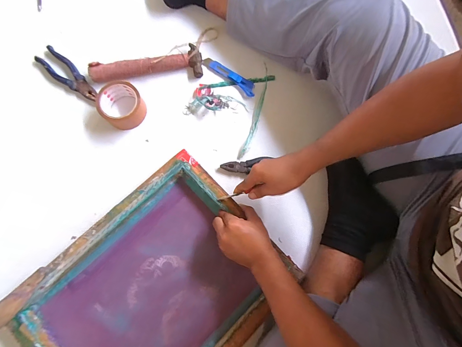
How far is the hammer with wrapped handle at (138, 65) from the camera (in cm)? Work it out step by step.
Edges: (88, 65), (202, 60)
Physical size across the line of sight ≈ 27.5 cm
Apparent size = √((202 − 88)² + (65 − 60)²) = 114 px
Focal length ≈ 250 px
Distance = focal length × physical size ÷ apparent size = 250 × 27.5 ÷ 114 = 60.3 cm
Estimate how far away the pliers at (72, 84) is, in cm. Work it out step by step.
Edges: (37, 56), (93, 101)
Physical size across the line of sight ≈ 17.1 cm
Apparent size = √((93 − 37)² + (101 − 56)²) = 72 px
Distance = focal length × physical size ÷ apparent size = 250 × 17.1 ÷ 72 = 59.4 cm
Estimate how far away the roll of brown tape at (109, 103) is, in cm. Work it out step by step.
Edges: (95, 105), (146, 105)
Physical size across the line of sight ≈ 11.5 cm
Apparent size = 146 − 95 = 51 px
Distance = focal length × physical size ÷ apparent size = 250 × 11.5 ÷ 51 = 56.4 cm
